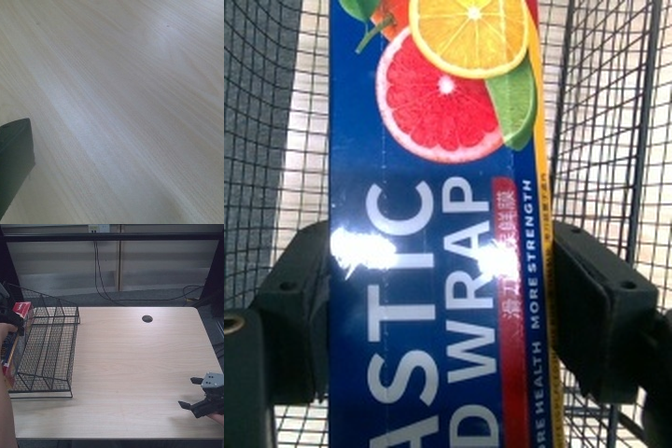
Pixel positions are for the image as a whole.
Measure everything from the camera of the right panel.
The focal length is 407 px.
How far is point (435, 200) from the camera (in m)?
0.073
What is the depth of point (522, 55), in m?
0.076
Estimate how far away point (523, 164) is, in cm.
7.4
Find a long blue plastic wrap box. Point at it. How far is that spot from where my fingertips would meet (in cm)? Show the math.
Where the fingertips would meet: pixel (432, 251), depth ≈ 11.4 cm
Long blue plastic wrap box: pixel (435, 232), depth ≈ 7.2 cm
Ahead = object depth - fingertip depth = 7.2 - 11.4 = -4.2 cm
Right of the fingertips ≈ -0.3 cm
Down from the fingertips ≈ -0.6 cm
Total distance = √(ahead² + right² + down²) = √((-4.2)² + (-0.3)² + (-0.6)²) = 4.3 cm
